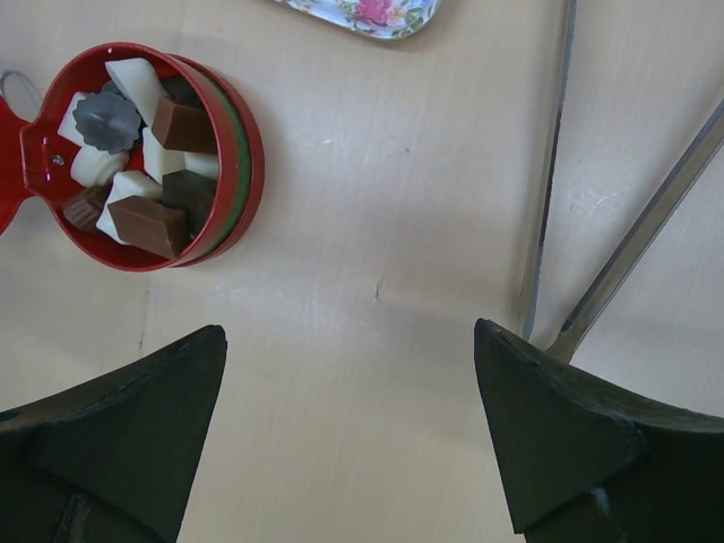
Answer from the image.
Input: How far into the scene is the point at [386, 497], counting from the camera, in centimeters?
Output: 25cm.
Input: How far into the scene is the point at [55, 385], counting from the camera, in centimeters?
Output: 31cm.
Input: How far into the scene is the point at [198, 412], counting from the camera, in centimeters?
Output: 12cm.
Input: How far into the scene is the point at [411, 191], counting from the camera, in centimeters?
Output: 22cm.
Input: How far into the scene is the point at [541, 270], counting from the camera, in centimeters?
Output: 21cm.
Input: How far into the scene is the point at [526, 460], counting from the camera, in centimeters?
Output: 10cm.
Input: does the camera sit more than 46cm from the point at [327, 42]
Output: Nope.
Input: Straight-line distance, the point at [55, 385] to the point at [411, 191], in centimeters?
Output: 28cm.
